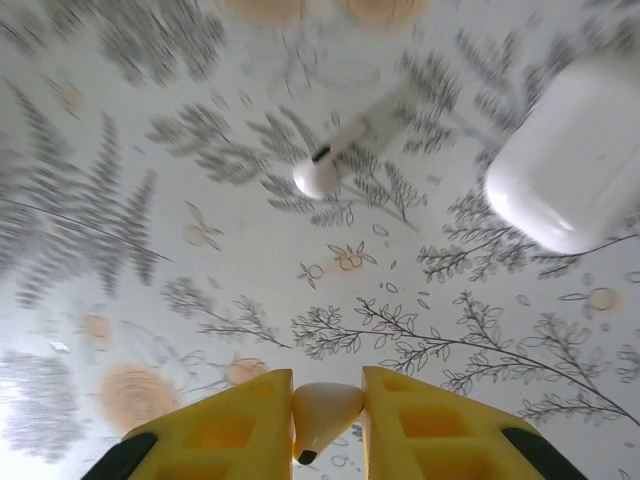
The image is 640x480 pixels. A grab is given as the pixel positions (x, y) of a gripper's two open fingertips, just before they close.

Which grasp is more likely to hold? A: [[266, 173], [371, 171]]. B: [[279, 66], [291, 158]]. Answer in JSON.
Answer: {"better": "A", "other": "finger_hits_object"}

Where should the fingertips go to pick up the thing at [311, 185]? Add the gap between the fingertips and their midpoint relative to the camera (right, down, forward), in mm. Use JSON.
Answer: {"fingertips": [[269, 173], [368, 172]], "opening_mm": 37, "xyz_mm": [-2, -25, 146]}

